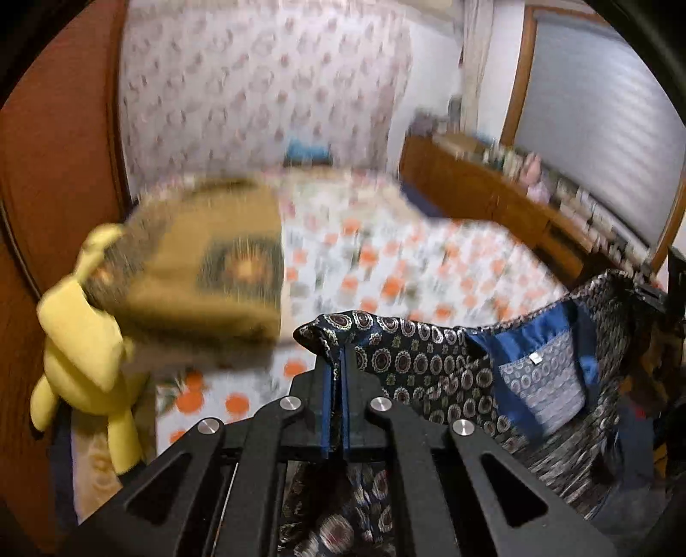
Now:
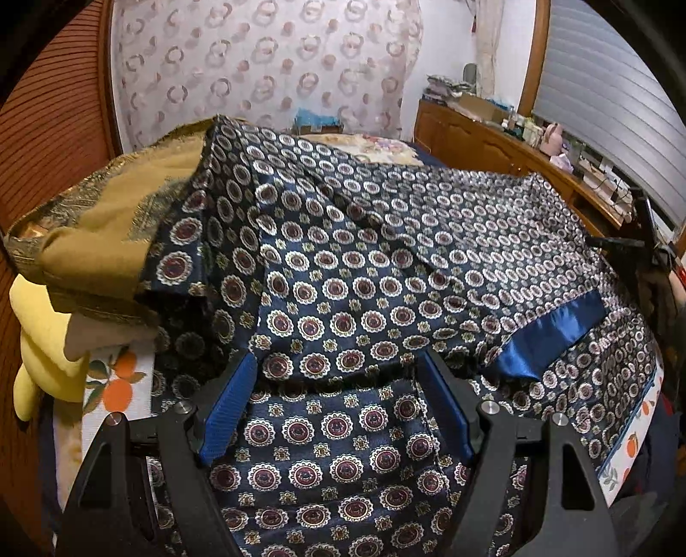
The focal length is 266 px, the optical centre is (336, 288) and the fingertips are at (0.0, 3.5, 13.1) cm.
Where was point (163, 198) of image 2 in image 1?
[216, 257]
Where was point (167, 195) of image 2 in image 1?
[218, 255]
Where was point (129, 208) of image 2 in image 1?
[189, 263]
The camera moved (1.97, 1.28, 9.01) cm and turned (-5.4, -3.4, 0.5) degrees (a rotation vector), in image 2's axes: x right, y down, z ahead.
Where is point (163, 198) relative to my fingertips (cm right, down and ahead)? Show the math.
In image 1: (216, 257)
Lens distortion: too large to triangulate
Estimated depth ≈ 14.8 cm
Right of the camera ≈ -12.0 cm
Down from the camera ≈ -6.3 cm
From the fingertips = (right, down, depth) - fingertips = (-12.0, -6.3, 14.8) - (0.0, 3.5, 13.1) = (-12.0, -9.8, 1.7) cm
Between the fingers? no
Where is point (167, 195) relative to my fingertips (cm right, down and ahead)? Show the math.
In image 1: (218, 255)
Lens distortion: too large to triangulate
Estimated depth ≈ 15.2 cm
Right of the camera ≈ -11.9 cm
Down from the camera ≈ -6.6 cm
From the fingertips = (right, down, depth) - fingertips = (-11.9, -6.6, 15.2) - (0.0, 3.5, 13.1) = (-11.9, -10.1, 2.1) cm
Between the fingers? no
